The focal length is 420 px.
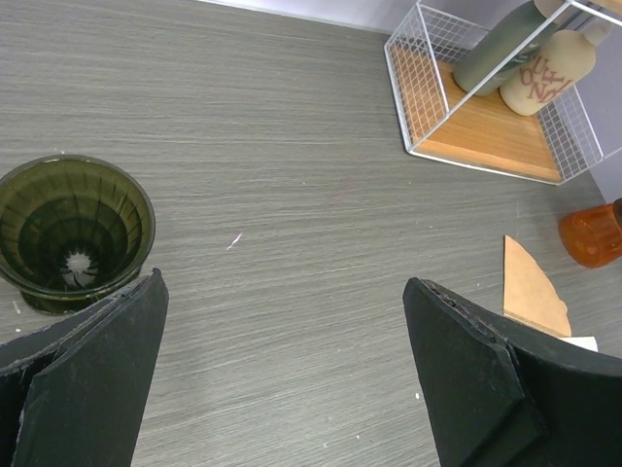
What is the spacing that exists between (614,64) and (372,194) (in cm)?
55.9

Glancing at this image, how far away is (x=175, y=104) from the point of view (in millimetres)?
445

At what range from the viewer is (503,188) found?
63.0 cm

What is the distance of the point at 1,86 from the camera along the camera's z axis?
14.67 inches

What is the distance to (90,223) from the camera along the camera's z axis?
32.8 cm

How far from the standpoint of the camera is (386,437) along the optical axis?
0.395m

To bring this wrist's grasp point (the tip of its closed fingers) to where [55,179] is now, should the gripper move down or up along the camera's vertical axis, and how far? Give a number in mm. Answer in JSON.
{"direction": "up", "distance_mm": 57}

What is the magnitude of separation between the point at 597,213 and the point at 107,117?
65.3 cm

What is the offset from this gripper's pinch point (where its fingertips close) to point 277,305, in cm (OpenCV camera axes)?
(-2.4, 5.1, 25.3)

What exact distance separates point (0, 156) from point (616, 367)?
0.431 m

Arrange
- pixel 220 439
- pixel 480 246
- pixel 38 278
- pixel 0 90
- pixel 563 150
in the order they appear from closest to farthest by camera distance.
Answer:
pixel 38 278, pixel 220 439, pixel 0 90, pixel 480 246, pixel 563 150

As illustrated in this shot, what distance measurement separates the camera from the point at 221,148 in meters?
0.447

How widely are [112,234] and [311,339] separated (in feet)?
0.663

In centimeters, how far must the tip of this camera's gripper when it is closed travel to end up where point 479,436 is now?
7.7

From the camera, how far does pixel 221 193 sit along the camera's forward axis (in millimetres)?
425

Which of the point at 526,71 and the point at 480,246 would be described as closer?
the point at 480,246

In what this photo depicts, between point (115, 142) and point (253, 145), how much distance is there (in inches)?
5.61

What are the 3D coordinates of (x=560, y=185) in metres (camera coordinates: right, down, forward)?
(0.408, -0.079, 0.699)

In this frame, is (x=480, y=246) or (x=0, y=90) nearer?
(x=0, y=90)

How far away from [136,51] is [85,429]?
18.12 inches

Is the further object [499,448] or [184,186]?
[184,186]

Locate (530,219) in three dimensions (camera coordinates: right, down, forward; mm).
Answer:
(322, -21, 627)

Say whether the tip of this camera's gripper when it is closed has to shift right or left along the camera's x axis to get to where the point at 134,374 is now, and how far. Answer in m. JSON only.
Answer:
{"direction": "left", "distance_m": 0.041}

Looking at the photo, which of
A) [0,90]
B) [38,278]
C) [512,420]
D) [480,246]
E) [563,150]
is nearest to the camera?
[512,420]

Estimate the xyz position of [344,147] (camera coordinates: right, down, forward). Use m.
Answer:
(0.041, -0.107, 0.525)

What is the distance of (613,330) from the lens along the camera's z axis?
1.984 feet

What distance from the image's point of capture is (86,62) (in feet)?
1.377
